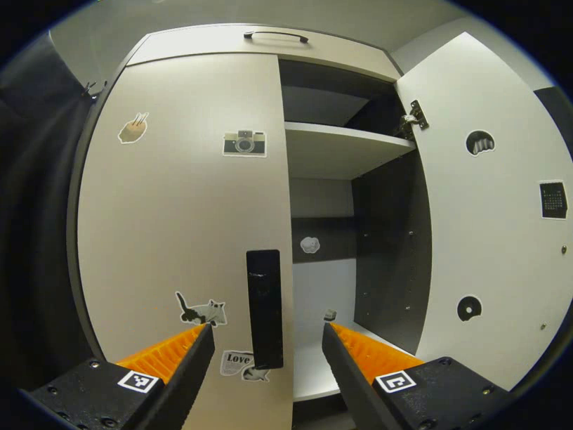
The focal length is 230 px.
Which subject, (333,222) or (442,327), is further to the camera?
(333,222)

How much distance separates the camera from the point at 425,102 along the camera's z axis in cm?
28.5

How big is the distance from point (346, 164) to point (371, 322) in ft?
1.471

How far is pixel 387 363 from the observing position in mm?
80

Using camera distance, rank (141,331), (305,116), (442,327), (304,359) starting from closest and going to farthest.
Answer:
(141,331)
(442,327)
(304,359)
(305,116)

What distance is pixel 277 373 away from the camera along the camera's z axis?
212mm

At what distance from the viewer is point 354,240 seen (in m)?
0.604

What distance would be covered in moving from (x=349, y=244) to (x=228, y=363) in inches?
18.86

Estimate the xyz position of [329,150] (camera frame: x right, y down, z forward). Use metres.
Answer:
(0.078, -0.130, 0.381)

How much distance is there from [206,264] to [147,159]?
0.481 ft

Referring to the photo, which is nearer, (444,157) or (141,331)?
(141,331)

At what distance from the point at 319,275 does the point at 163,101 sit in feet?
1.817

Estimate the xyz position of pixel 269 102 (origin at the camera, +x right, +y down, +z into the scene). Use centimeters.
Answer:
(-1.8, -16.2, 25.0)

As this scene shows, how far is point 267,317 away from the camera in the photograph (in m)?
0.182

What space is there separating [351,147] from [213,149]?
240mm

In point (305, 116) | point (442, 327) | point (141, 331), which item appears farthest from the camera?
point (305, 116)

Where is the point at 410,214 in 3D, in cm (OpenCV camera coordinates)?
(23.9, -0.4, 38.7)

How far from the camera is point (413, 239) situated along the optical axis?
37.6cm

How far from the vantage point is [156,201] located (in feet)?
0.676

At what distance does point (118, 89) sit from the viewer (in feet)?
0.675

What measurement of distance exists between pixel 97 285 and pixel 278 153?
0.271m

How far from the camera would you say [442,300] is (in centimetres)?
27.7

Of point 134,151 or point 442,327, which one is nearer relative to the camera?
point 134,151
